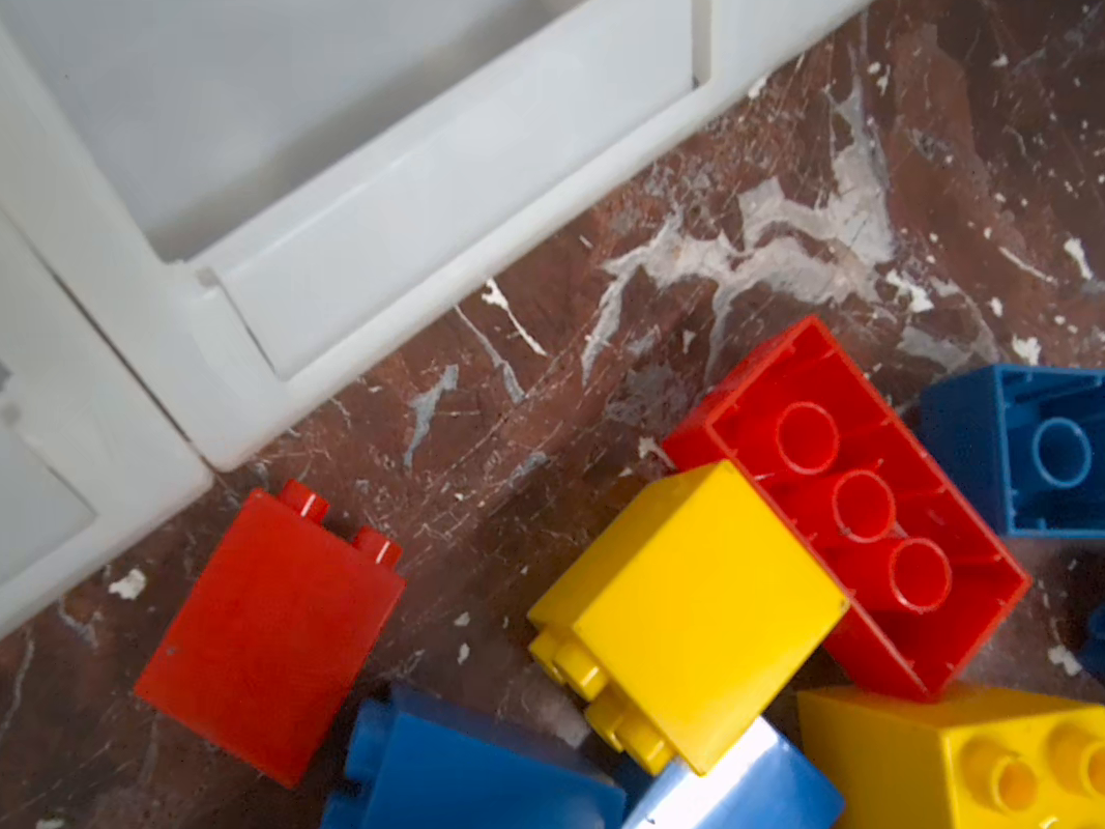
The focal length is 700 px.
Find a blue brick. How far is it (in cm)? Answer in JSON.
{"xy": [1033, 435], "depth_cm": 14.3}
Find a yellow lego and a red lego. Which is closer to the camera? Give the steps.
Yellow lego: at (688, 612), depth ~ 11.6 cm
Red lego: at (798, 419), depth ~ 13.7 cm
Comparison: 11.6 < 13.7
Closer: yellow lego
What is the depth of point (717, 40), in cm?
11.9
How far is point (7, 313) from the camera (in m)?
0.081
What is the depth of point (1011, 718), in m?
0.115
